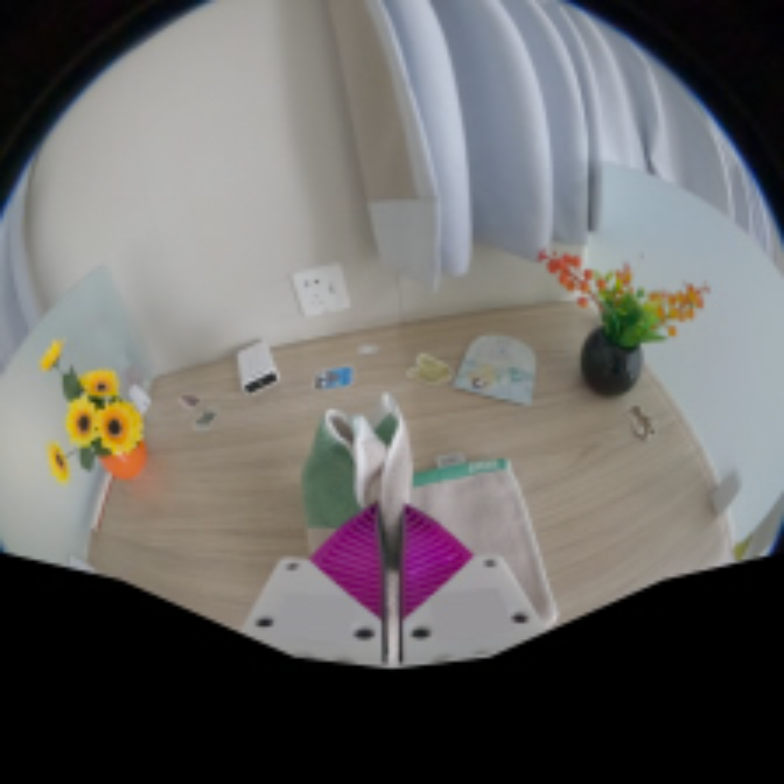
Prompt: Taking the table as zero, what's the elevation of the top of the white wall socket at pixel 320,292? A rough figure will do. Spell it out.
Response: thirteen centimetres

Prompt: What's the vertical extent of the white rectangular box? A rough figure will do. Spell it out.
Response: three centimetres

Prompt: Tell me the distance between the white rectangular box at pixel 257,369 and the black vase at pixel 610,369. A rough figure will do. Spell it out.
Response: fifty-four centimetres

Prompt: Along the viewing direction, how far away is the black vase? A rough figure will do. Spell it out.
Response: thirty-four centimetres

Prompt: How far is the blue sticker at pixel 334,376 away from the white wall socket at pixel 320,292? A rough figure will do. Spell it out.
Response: fifteen centimetres

